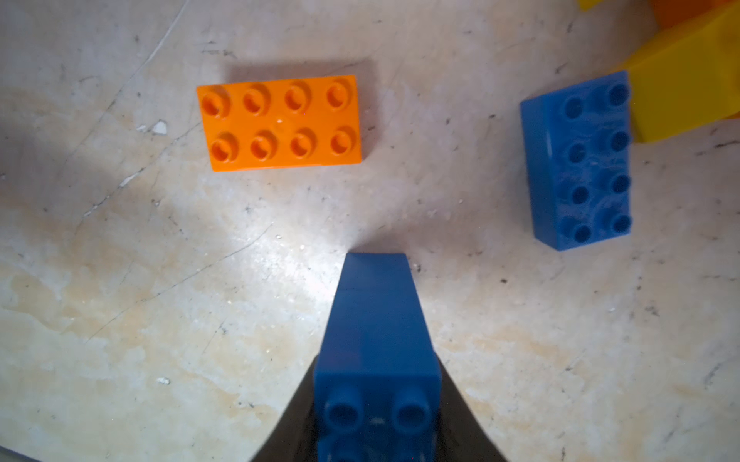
### How long is the orange brick at x=278, y=124 from one end to the other?
A. 300 mm
B. 30 mm
C. 140 mm
D. 65 mm
D

### What's the z-distance of the orange brick at x=278, y=124 from the camera?
A. 606 mm
B. 109 mm
C. 193 mm
D. 342 mm
B

